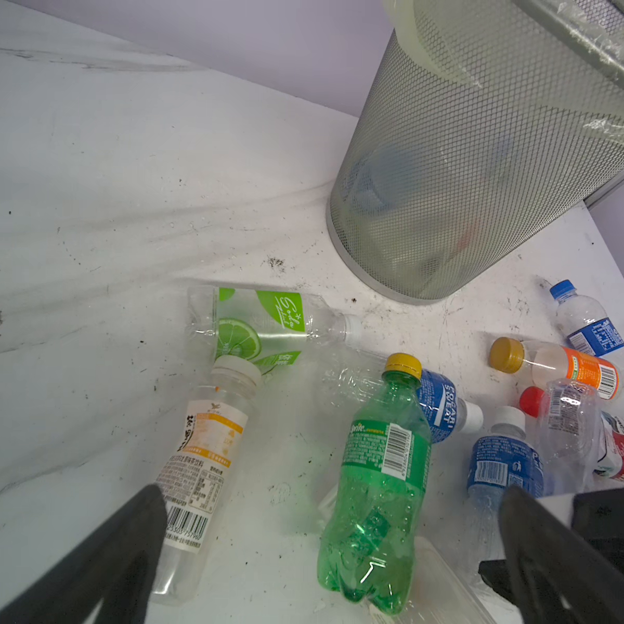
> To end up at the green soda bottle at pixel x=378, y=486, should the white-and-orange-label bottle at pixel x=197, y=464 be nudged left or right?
Right
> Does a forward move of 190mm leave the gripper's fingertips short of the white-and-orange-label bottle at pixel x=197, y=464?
No
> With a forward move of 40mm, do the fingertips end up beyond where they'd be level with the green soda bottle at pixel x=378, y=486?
No
